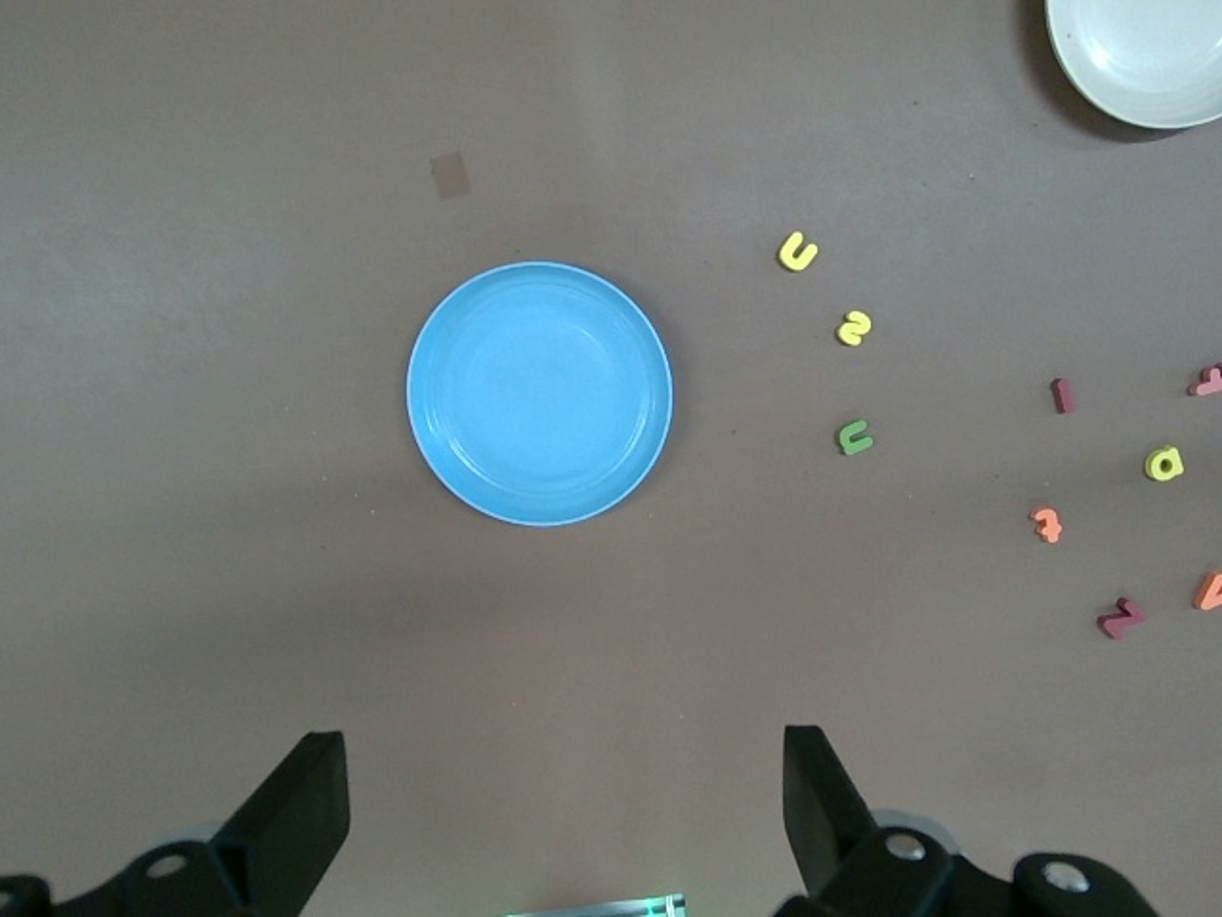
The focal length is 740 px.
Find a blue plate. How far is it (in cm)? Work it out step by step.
Pixel: (537, 371)
Opposite edges: (407, 393), (671, 393)
Size in pixels = 671 - 407 = 264 px
True size ≈ 19.7 cm
Distance from the camera = focal length × true size / size in pixels = 740 × 19.7 / 264 = 55.2 cm
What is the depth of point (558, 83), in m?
0.530
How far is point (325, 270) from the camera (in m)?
0.553
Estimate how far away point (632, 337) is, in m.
0.559
